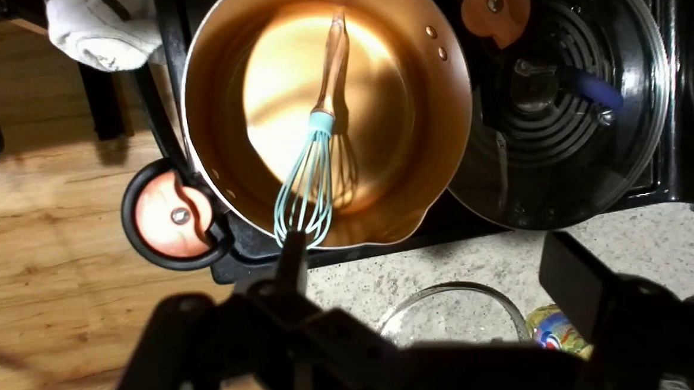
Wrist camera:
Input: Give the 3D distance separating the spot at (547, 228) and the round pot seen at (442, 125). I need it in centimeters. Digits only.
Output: 23.7
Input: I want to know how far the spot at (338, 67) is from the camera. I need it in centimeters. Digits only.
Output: 45.1
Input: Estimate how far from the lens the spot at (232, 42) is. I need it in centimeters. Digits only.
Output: 41.1
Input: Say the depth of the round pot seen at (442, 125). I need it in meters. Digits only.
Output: 0.415
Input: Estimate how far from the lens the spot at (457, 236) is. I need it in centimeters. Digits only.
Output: 53.6
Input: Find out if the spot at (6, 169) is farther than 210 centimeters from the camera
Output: no
